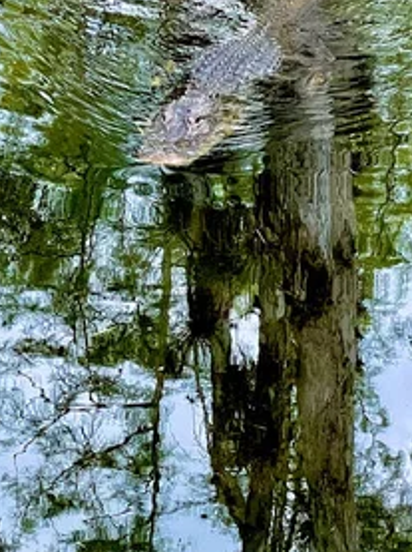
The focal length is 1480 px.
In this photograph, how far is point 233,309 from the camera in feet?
19.9

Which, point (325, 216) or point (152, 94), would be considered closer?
point (325, 216)

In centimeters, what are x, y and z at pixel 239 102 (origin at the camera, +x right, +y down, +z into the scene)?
(17, -89, 762)

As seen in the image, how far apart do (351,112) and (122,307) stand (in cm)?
210

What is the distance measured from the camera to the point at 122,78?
26.3 ft

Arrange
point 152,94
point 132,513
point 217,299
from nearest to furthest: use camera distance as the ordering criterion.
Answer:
point 132,513 → point 217,299 → point 152,94

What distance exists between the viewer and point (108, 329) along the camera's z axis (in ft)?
19.5

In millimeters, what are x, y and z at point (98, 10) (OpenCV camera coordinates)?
(-648, -1594, 8860)

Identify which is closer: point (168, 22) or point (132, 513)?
point (132, 513)

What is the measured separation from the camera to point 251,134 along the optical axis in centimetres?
742

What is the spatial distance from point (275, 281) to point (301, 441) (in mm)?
997

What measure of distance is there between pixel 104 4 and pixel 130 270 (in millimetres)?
3133

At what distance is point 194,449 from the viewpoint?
5.35 metres

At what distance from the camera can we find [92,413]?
550cm

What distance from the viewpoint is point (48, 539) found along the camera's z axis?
4944 millimetres

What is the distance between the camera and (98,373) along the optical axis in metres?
5.69

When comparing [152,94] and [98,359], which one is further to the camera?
[152,94]

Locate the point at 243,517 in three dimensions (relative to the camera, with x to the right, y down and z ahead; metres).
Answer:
(0.13, 0.81, 5.06)

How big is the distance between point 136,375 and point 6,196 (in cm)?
150

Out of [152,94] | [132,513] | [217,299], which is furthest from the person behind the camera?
[152,94]

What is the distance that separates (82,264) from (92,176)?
2.51 ft

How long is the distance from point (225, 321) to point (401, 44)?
118 inches

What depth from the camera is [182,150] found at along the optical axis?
702 centimetres
